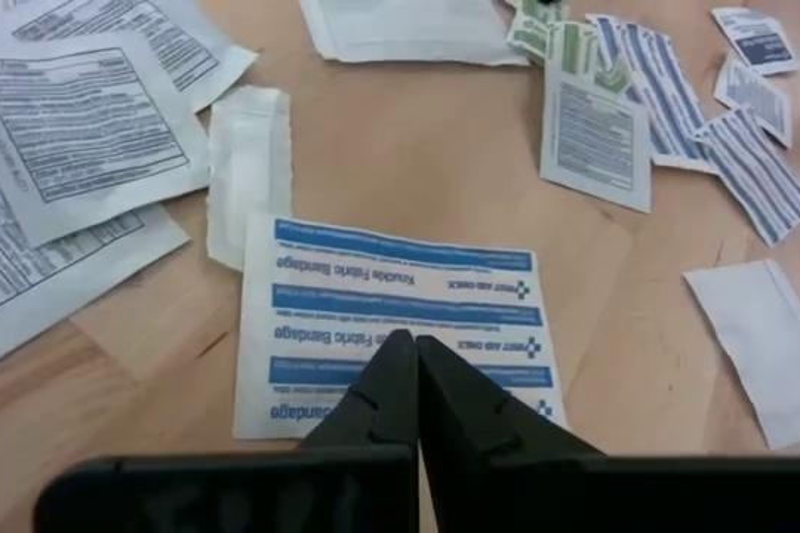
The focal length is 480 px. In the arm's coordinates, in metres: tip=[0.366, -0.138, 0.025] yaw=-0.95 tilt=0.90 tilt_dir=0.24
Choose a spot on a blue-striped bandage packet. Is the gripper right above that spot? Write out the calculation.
Blue-striped bandage packet: at (394, 317)
Where the gripper would land: (395, 368)
Error right in the picture ≈ 0.001 m
Error up in the picture ≈ 0.013 m
Picture right, in the arm's axes = (cos(yaw), sin(yaw)) = (cos(-0.95), sin(-0.95)) = (0.582, -0.813)
Picture up, in the arm's axes = (-sin(yaw), cos(yaw)) = (0.813, 0.582)
Move = error right * picture right + error up * picture up = 0.001 * (0.582, -0.813) + 0.013 * (0.813, 0.582) = (0.011, 0.007) m
Target = tip + move = (0.366, -0.138) + (0.011, 0.007) = (0.377, -0.131) m
Length of the move = sqrt(0.011^2 + 0.007^2) = 0.013 m
Lined up (within 0.02 m)? 0.013 < 0.02, so yes
